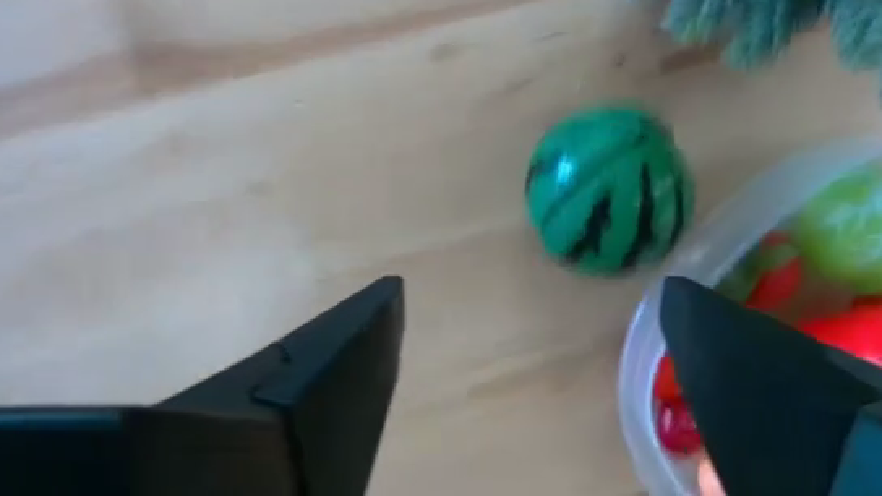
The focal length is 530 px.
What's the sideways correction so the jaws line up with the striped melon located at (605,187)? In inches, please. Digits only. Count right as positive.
1.1
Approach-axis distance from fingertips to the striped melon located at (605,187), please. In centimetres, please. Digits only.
8.6
